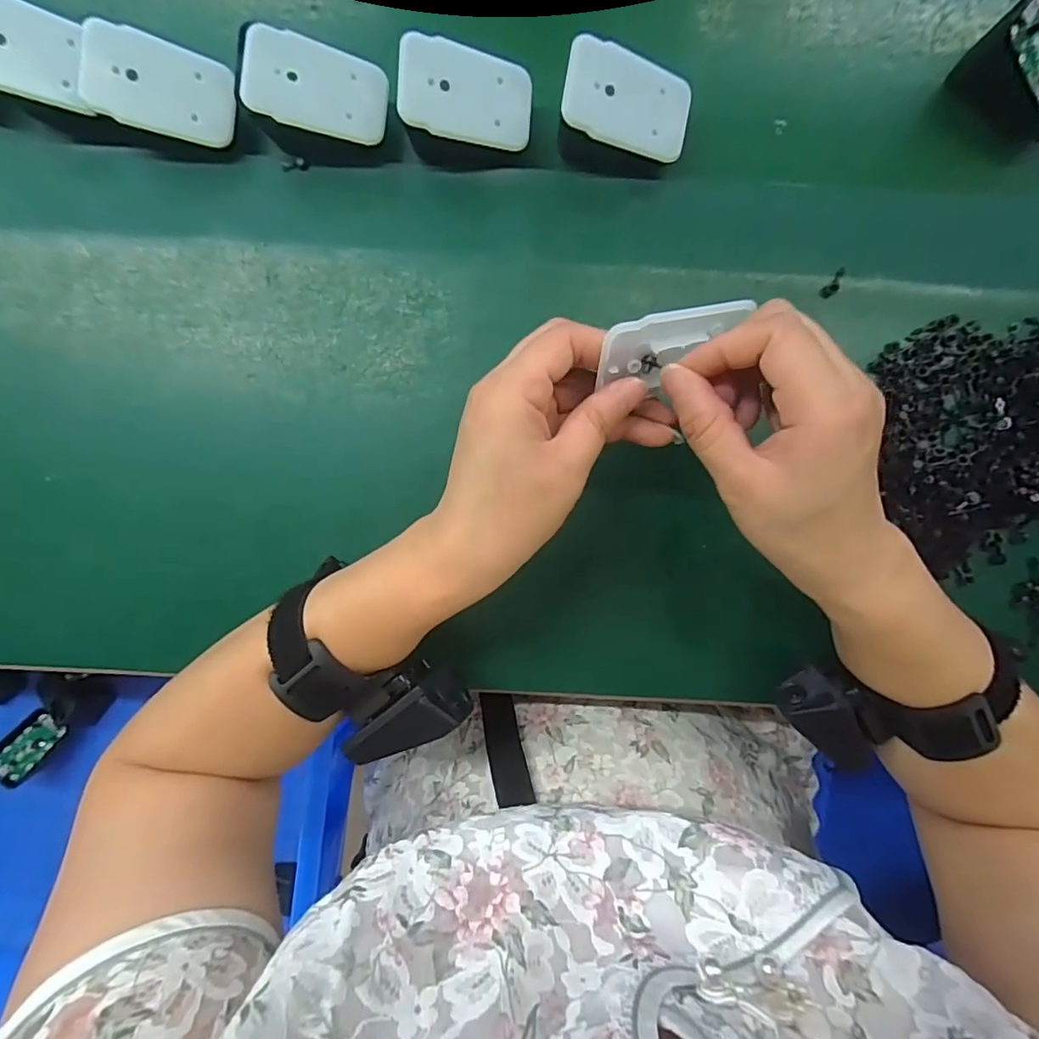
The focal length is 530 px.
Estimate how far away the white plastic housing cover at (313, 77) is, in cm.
26.8
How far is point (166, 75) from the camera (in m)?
0.265
